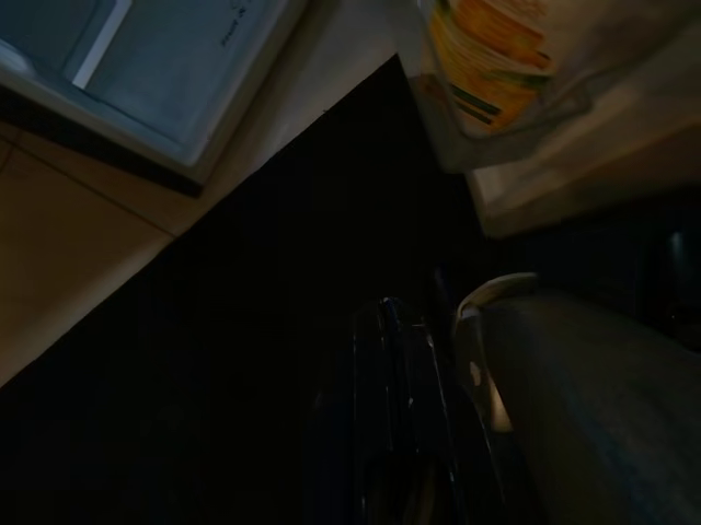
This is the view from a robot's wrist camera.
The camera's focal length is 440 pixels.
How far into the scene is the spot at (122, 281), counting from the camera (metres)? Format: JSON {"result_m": 0.698}
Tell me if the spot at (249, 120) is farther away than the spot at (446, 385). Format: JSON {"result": true}
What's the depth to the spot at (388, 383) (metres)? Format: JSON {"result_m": 0.075}
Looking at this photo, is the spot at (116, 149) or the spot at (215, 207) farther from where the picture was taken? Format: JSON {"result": "spot at (215, 207)"}
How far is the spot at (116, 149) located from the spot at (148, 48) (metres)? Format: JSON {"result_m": 0.110}
